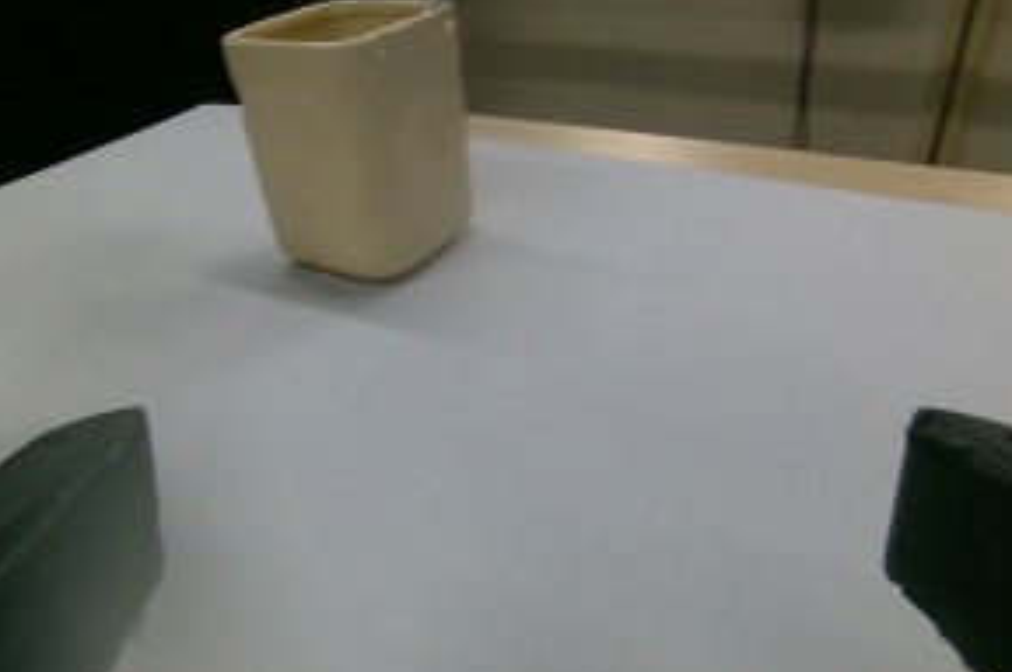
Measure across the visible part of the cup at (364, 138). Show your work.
Real span: about 9.4 cm
Edges: (253, 151), (462, 128)
Span in pixels = sqrt((462 - 253)^2 + (151 - 128)^2) = 210 px
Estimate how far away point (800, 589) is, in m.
0.197
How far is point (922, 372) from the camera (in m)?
0.261
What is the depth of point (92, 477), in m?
0.074
